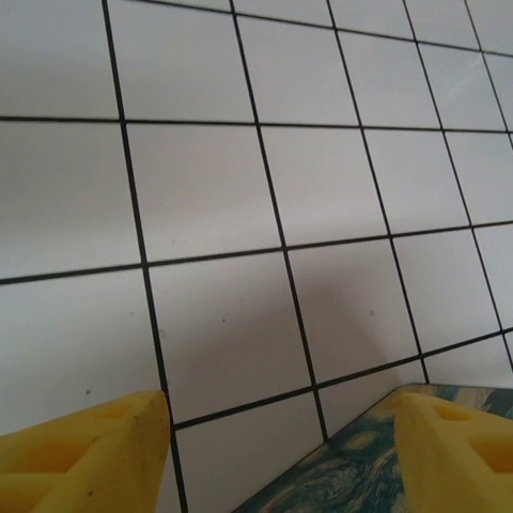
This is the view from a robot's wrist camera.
the box located at (x=364, y=476) left or right of hand = right
tool-frame up/down offset to the box located at (x=364, y=476) = down by 0.125 m
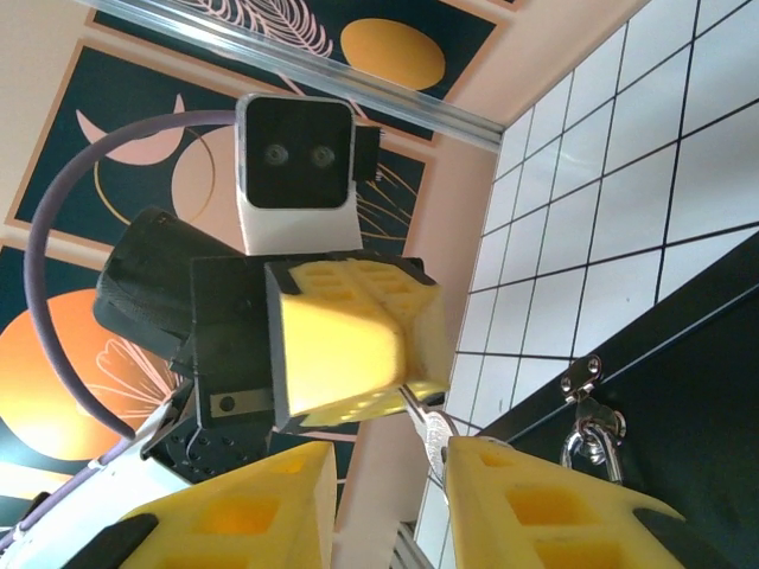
the hasp located at (x=581, y=377) left or right of hand = right
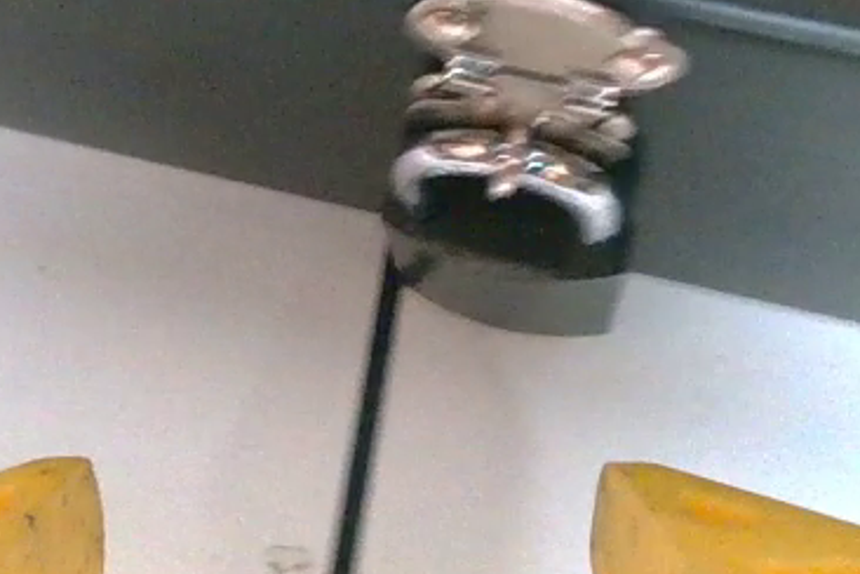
the small black padlock located at (x=508, y=222) left or right of hand = right
